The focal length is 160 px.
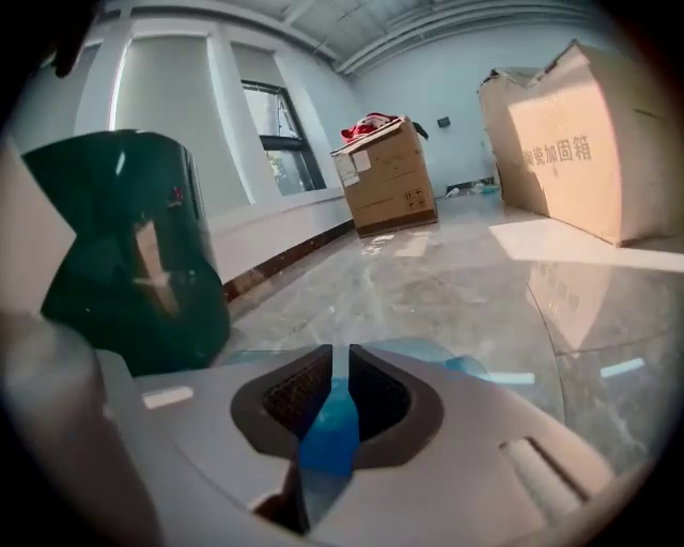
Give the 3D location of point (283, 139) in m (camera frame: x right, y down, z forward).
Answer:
(-0.546, -1.228, 1.238)

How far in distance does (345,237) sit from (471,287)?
0.987 metres

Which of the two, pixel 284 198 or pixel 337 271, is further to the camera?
pixel 284 198

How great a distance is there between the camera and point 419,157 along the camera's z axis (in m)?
0.611

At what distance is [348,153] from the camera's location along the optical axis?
744 mm

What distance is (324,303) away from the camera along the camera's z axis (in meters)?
0.379

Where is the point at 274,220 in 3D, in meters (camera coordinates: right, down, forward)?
(-0.404, -0.292, 0.907)

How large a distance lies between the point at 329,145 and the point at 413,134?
40.72 inches

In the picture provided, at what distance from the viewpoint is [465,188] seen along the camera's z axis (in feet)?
5.682

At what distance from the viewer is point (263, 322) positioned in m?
0.392

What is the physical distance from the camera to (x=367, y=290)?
0.372 m

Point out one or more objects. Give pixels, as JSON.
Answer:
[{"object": "mat", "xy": [328, 427]}, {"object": "tub wall", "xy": [128, 256]}]

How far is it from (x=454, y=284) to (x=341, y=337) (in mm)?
228

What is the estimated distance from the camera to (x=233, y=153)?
825 millimetres

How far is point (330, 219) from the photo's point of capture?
1.270 metres

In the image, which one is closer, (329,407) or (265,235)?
(329,407)

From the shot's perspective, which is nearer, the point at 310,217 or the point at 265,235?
the point at 265,235

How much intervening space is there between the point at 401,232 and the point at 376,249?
22.3cm
